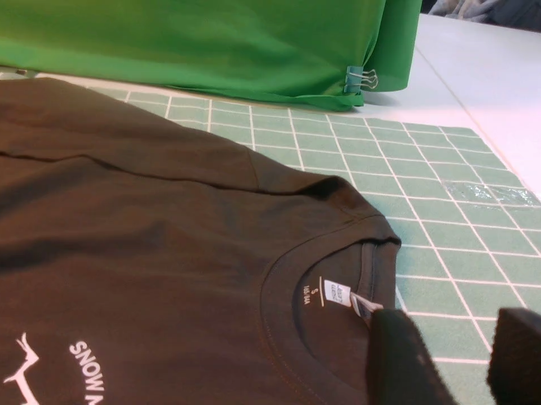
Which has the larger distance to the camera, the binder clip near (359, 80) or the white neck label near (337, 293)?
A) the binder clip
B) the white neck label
A)
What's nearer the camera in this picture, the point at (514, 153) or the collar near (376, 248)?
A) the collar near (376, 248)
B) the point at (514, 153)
A)
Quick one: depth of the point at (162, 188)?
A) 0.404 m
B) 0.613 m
A)
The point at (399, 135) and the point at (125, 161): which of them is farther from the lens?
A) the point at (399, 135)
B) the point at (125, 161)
A)
